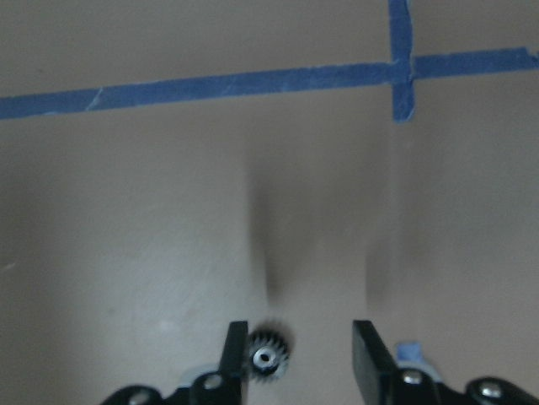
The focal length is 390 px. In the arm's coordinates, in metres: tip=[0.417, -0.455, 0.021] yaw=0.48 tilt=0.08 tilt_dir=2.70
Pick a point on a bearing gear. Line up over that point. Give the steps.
Bearing gear: at (268, 359)
Where the gripper would land: (299, 325)
Offset right in the picture ≈ -0.015 m
Offset up in the picture ≈ -0.016 m
Picture right, in the arm's axes = (cos(yaw), sin(yaw)) = (cos(0.48), sin(0.48)) = (0.887, 0.462)
Picture up, in the arm's axes = (-sin(yaw), cos(yaw)) = (-0.462, 0.887)
Move = offset right · picture right + offset up · picture up = -0.015 · (0.887, 0.462) + (-0.016) · (-0.462, 0.887) = (-0.006, -0.021) m
Target = tip + move = (0.417, -0.455) + (-0.006, -0.021) = (0.411, -0.476) m
Length of the move = √((-0.006)² + (-0.021)²) = 0.022 m
Lined up to begin with (within 0.02 m)? 0.022 ≥ 0.02, so no
